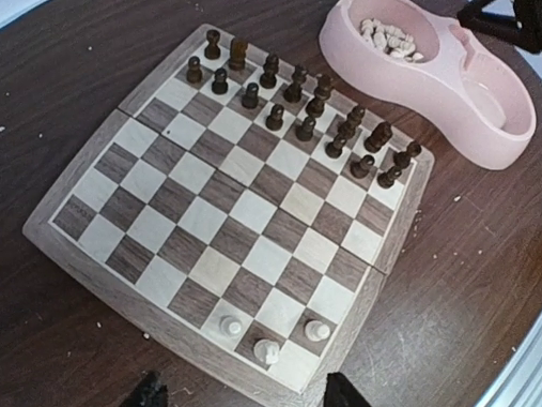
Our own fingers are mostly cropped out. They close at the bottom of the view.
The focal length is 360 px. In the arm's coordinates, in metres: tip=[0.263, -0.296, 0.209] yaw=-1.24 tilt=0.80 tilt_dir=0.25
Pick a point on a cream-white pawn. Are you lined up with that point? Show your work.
Cream-white pawn: pixel (231, 327)
Spot straight below the gripper: (226, 358)
Error right in the image ≈ 0.003 m
Error up in the image ≈ 0.024 m
Image right, in the arm's axes = (cos(yaw), sin(yaw)) = (cos(-1.24), sin(-1.24)) = (0.325, -0.946)
Image up, in the arm's axes = (-sin(yaw), cos(yaw)) = (0.946, 0.325)
Move = error right × image right + error up × image up = 0.003 × (0.325, -0.946) + 0.024 × (0.946, 0.325) = (0.024, 0.005) m
Goal = tip + move = (0.263, -0.296) + (0.024, 0.005) = (0.287, -0.291) m
Distance to move = √(0.024² + 0.005²) = 0.025 m
Lined up (within 0.02 m)? 0.025 ≥ 0.02, so no
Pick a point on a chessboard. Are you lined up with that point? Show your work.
Chessboard: pixel (196, 216)
Spot straight below the gripper: (226, 358)
Error right in the image ≈ -0.026 m
Error up in the image ≈ 0.112 m
Image right, in the arm's axes = (cos(yaw), sin(yaw)) = (cos(-1.24), sin(-1.24)) = (0.325, -0.946)
Image up, in the arm's axes = (-sin(yaw), cos(yaw)) = (0.946, 0.325)
Move = error right × image right + error up × image up = -0.026 × (0.325, -0.946) + 0.112 × (0.946, 0.325) = (0.098, 0.061) m
Goal = tip + move = (0.263, -0.296) + (0.098, 0.061) = (0.361, -0.235) m
Distance to move = √(0.098² + 0.061²) = 0.115 m
Lined up (within 0.02 m)? 0.115 ≥ 0.02, so no
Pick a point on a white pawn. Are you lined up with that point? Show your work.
White pawn: pixel (316, 331)
Spot straight below the gripper: (226, 358)
Error right in the image ≈ 0.065 m
Error up in the image ≈ 0.020 m
Image right, in the arm's axes = (cos(yaw), sin(yaw)) = (cos(-1.24), sin(-1.24)) = (0.325, -0.946)
Image up, in the arm's axes = (-sin(yaw), cos(yaw)) = (0.946, 0.325)
Move = error right × image right + error up × image up = 0.065 × (0.325, -0.946) + 0.020 × (0.946, 0.325) = (0.040, -0.055) m
Goal = tip + move = (0.263, -0.296) + (0.040, -0.055) = (0.303, -0.351) m
Distance to move = √(0.040² + (-0.055)²) = 0.068 m
Lined up (within 0.02 m)? 0.068 ≥ 0.02, so no
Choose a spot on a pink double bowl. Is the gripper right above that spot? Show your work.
Pink double bowl: pixel (462, 88)
Spot straight below the gripper: (226, 358)
Error right in the image ≈ 0.257 m
Error up in the image ≈ 0.262 m
Image right, in the arm's axes = (cos(yaw), sin(yaw)) = (cos(-1.24), sin(-1.24)) = (0.325, -0.946)
Image up, in the arm's axes = (-sin(yaw), cos(yaw)) = (0.946, 0.325)
Move = error right × image right + error up × image up = 0.257 × (0.325, -0.946) + 0.262 × (0.946, 0.325) = (0.331, -0.158) m
Goal = tip + move = (0.263, -0.296) + (0.331, -0.158) = (0.594, -0.454) m
Distance to move = √(0.331² + (-0.158)²) = 0.367 m
Lined up (within 0.02 m)? 0.367 ≥ 0.02, so no
